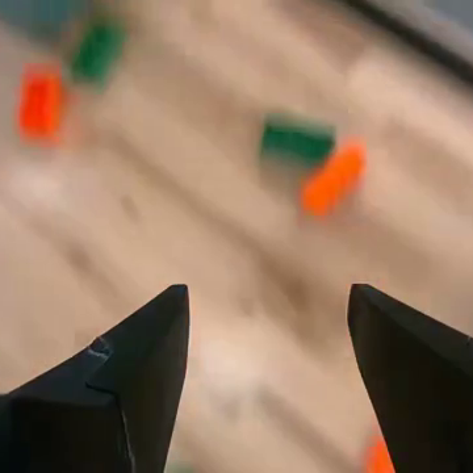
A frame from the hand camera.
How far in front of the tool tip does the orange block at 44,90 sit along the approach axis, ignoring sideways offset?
The orange block at 44,90: 341 millimetres.
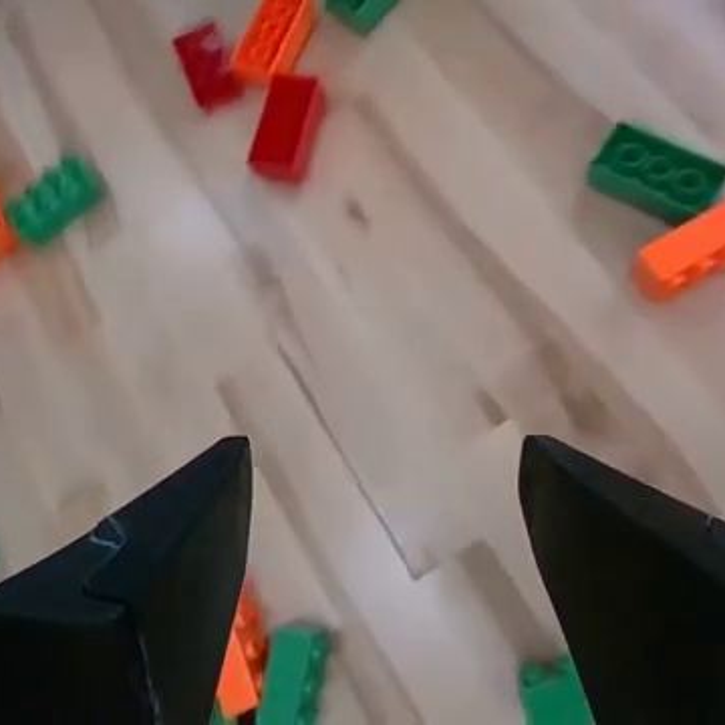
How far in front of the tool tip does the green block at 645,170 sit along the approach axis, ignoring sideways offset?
The green block at 645,170: 262 millimetres.
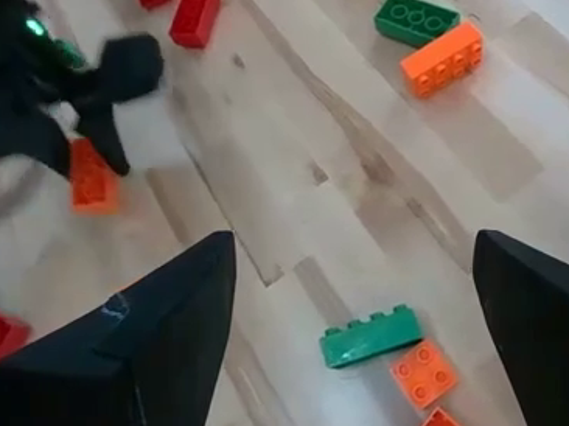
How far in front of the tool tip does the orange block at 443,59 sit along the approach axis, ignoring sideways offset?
The orange block at 443,59: 295 millimetres.
